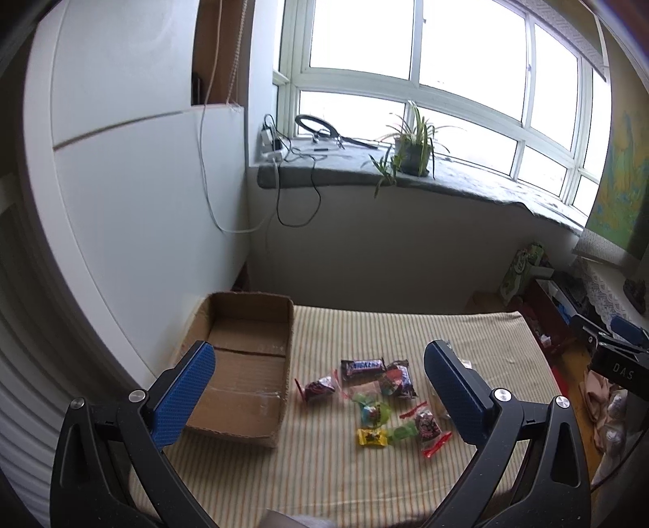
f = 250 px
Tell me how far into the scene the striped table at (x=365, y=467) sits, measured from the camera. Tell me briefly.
Looks like 26.0 cm.
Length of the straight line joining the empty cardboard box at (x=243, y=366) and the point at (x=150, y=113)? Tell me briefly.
Around 42.9 cm, point to point.
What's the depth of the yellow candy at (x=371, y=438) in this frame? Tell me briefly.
29.4 cm.
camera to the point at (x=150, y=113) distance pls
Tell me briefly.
Around 24.7 cm.
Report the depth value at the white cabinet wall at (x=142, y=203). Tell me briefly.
Somewhere near 29.3 cm.
